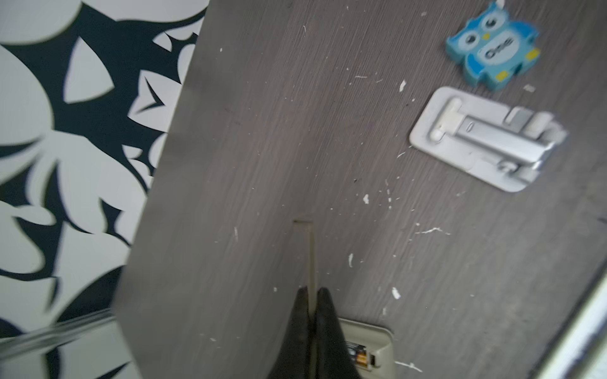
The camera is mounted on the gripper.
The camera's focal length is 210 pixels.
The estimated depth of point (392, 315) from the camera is 244 mm.
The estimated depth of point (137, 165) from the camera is 544 mm.
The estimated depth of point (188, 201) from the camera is 461 mm.
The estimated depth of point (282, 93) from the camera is 354 mm.
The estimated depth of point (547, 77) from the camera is 194 mm.
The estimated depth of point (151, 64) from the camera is 486 mm.
